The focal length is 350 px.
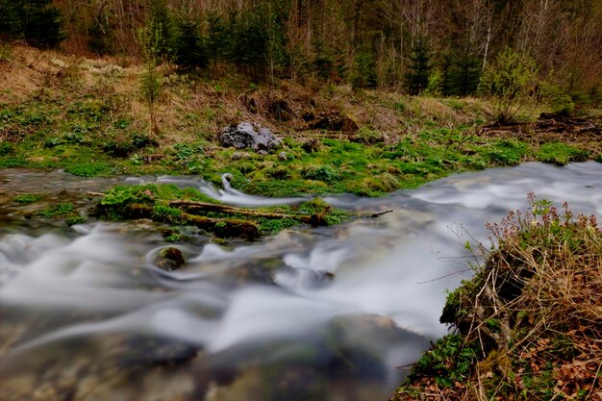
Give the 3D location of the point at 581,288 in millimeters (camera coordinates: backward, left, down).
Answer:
(-2891, -2301, 726)

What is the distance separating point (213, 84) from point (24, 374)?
615 inches

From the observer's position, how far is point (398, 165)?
35.4ft

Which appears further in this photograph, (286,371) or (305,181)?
(305,181)

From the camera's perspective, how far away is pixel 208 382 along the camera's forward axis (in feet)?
10.6

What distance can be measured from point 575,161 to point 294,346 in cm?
1387

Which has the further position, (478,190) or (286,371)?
(478,190)

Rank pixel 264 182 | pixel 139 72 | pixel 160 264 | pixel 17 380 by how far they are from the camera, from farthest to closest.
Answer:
pixel 139 72, pixel 264 182, pixel 160 264, pixel 17 380

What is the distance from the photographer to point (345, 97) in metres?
19.1

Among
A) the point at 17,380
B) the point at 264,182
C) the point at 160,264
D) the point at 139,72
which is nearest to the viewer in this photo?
the point at 17,380

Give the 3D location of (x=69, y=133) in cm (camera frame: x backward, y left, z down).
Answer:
(-1175, 772, -225)

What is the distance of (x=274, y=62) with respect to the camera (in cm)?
1811

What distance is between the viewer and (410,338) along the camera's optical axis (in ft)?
12.8

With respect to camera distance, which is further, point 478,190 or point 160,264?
point 478,190

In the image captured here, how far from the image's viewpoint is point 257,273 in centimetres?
515

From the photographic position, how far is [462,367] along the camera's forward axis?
286 cm

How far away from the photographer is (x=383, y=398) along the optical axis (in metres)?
3.14

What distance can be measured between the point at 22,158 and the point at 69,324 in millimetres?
8917

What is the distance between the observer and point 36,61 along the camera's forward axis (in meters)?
15.2

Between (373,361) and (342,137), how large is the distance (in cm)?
1138

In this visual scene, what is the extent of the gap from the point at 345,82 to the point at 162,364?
70.1 feet

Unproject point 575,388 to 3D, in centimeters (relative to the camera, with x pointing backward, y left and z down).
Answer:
(-229, -179, 122)

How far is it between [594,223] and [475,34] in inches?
1180
